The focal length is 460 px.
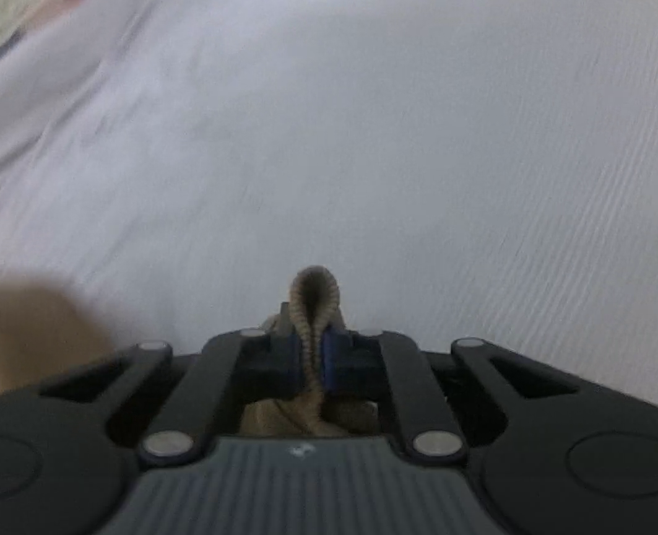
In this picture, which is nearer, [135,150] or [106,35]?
[135,150]

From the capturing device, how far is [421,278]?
0.235 meters

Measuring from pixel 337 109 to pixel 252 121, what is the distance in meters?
0.082

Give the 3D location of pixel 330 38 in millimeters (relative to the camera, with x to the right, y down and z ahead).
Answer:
(2, -206, 378)

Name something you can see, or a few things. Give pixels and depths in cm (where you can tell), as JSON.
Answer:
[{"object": "ribbed cuff", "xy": [313, 296]}, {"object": "bed", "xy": [421, 129], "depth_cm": 28.6}]

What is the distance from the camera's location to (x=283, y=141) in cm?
33.5

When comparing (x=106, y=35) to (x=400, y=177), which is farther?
(x=106, y=35)

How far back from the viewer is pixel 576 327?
188 mm

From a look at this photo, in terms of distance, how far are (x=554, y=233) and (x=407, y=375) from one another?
0.168m

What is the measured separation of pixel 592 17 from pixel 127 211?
0.424 m

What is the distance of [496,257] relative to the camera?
223mm

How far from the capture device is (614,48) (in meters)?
0.248

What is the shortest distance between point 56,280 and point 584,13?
507 millimetres

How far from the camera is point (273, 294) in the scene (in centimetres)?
26.6

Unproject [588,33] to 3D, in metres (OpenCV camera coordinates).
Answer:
(0.194, -0.162, 0.263)

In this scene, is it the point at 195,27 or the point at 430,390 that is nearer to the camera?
the point at 430,390

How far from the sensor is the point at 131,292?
1.050ft

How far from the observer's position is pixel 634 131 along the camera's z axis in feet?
0.708
